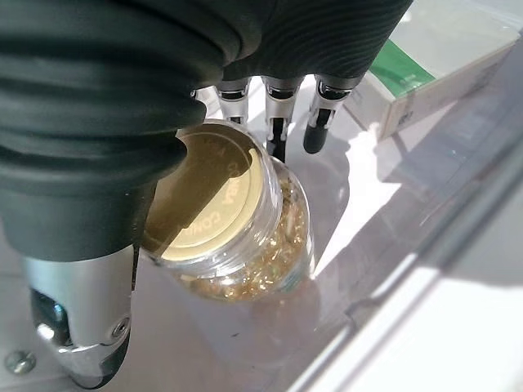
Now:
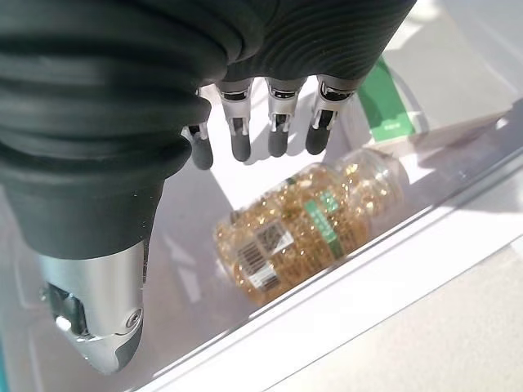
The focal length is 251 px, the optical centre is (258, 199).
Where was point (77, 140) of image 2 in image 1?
on the gripper
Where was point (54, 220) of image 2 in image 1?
on the gripper
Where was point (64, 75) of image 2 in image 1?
on the gripper
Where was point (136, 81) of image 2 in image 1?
on the gripper
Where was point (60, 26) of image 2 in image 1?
on the gripper
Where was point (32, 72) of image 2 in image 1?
on the gripper
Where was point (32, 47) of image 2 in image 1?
on the gripper
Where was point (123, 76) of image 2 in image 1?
on the gripper
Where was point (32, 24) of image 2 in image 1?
on the gripper
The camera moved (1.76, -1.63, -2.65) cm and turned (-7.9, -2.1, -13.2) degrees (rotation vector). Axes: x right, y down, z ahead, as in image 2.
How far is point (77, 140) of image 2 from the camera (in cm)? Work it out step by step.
Match in image 1: it moves with the camera, so can't triangulate
Depth by eye ≈ 4.5 cm
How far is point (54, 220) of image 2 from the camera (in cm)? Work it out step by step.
Match in image 1: it moves with the camera, so can't triangulate
Depth by eye ≈ 5.3 cm
